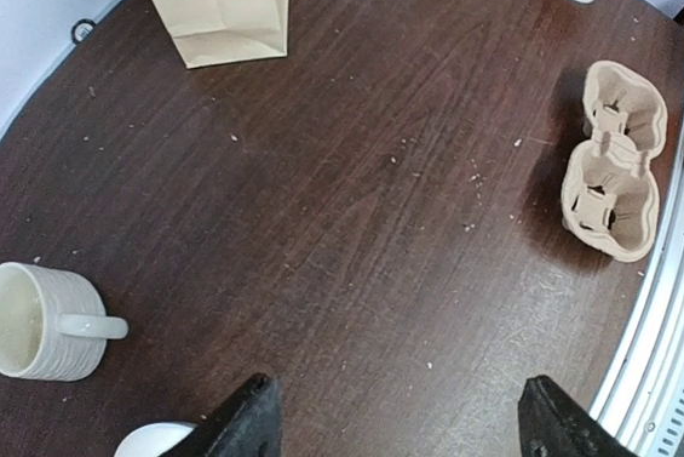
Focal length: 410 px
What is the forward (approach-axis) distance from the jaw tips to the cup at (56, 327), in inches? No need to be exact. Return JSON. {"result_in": 4}
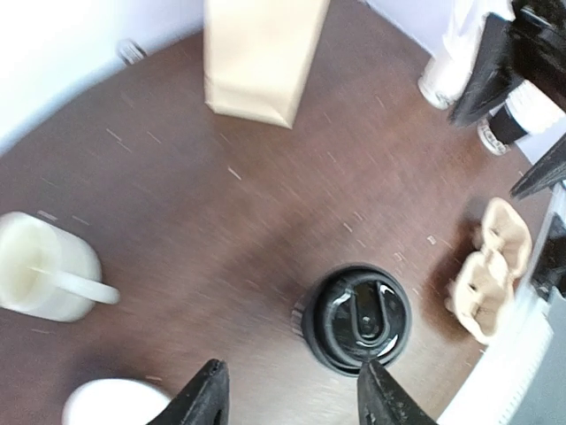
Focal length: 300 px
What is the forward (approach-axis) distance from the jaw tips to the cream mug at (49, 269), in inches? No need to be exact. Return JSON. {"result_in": 4}
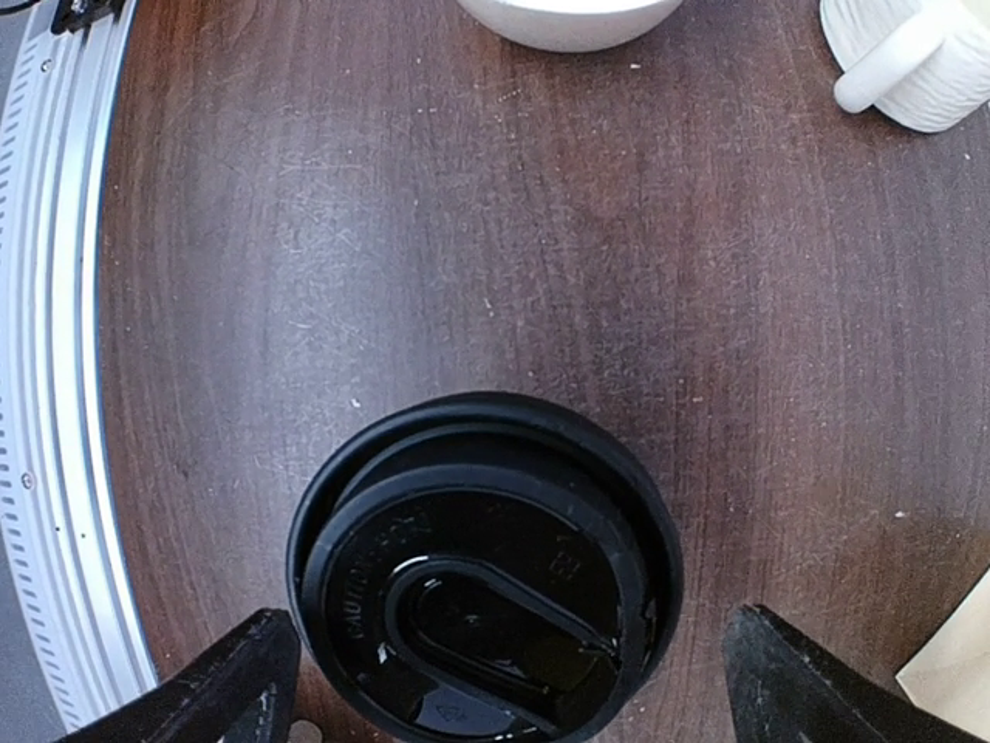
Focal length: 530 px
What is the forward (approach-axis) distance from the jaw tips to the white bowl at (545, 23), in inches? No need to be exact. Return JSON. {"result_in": 5}
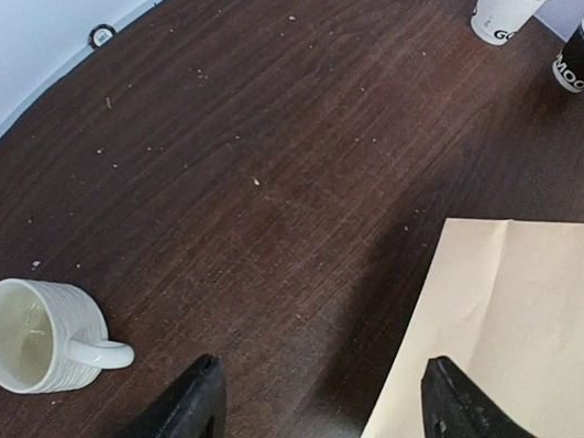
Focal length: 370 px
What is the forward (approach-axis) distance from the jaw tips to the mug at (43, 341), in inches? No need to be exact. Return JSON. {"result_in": 4}
